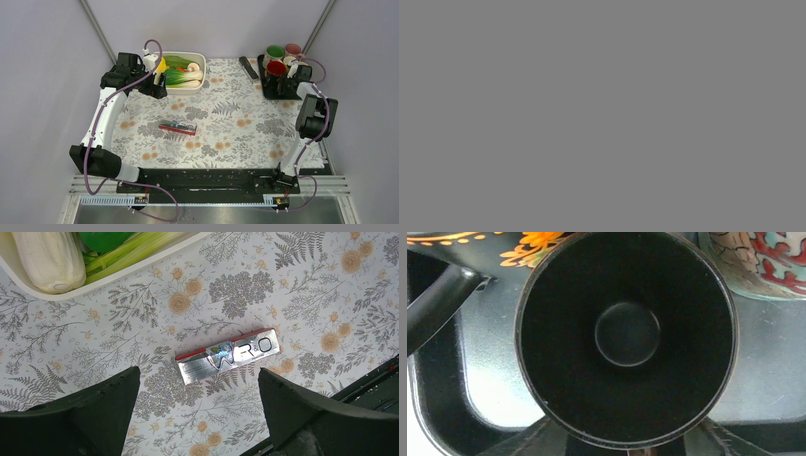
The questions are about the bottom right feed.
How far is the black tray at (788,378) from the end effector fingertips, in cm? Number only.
10.2
